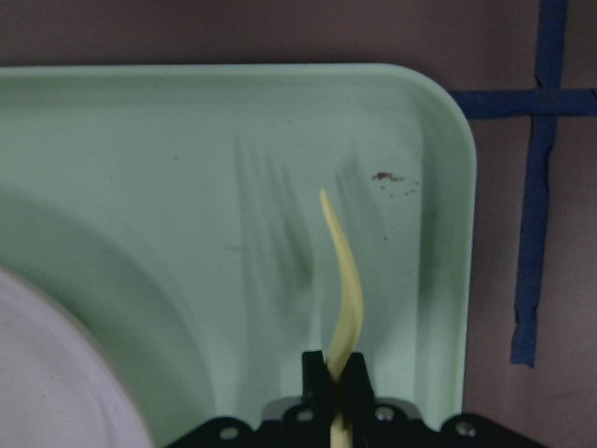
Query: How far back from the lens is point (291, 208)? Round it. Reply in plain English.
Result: The distance between the lens and point (291, 208) is 16cm.
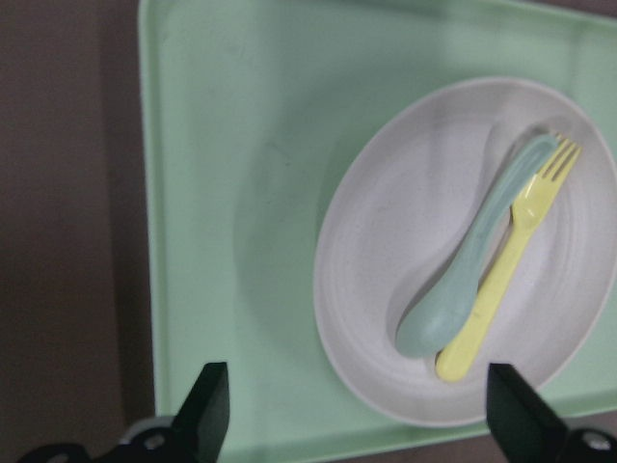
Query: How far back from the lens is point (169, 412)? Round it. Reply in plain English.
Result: The distance between the lens and point (169, 412) is 27cm.
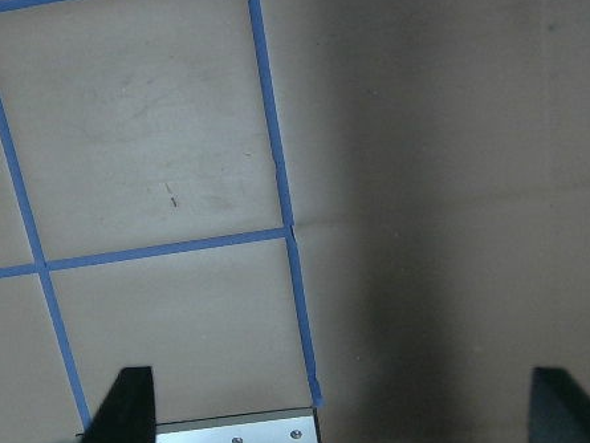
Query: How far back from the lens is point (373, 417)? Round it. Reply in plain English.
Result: The distance between the lens and point (373, 417) is 64cm.
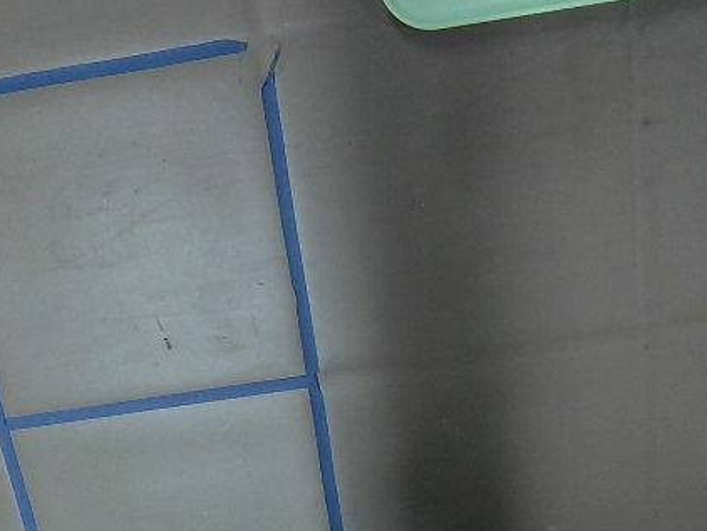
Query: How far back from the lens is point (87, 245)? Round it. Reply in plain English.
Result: The distance between the lens and point (87, 245) is 54cm.
